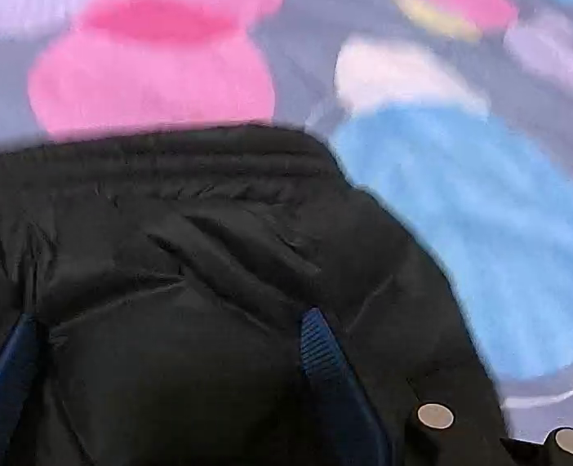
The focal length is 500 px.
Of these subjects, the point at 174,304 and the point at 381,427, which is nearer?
the point at 381,427

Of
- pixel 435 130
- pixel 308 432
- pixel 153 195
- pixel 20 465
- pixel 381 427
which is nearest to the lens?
pixel 381 427

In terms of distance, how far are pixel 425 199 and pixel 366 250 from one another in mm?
68

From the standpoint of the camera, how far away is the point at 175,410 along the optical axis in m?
0.115

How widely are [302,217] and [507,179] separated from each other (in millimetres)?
124

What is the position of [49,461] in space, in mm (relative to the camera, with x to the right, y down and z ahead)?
(-54, 57, 103)

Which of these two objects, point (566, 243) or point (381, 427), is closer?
point (381, 427)

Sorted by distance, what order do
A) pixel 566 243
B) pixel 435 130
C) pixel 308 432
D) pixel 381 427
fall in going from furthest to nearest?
1. pixel 435 130
2. pixel 566 243
3. pixel 308 432
4. pixel 381 427

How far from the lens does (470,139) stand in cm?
23.2

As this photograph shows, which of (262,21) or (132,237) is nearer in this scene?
(132,237)

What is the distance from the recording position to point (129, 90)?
0.211 meters

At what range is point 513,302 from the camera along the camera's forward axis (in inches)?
7.10

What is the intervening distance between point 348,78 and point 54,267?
17.4 centimetres

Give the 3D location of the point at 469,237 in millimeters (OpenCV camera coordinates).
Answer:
(75, 3, 195)

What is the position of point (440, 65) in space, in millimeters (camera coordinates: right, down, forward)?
(92, -92, 268)

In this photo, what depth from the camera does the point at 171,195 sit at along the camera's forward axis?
0.480 feet

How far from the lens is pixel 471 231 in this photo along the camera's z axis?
0.198 metres

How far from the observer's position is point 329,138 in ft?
0.705

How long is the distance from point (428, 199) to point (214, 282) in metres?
0.108

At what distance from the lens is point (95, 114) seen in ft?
0.653

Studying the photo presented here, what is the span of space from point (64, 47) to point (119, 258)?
0.151 metres

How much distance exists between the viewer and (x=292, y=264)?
5.52 inches

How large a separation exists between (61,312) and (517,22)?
1.205 ft
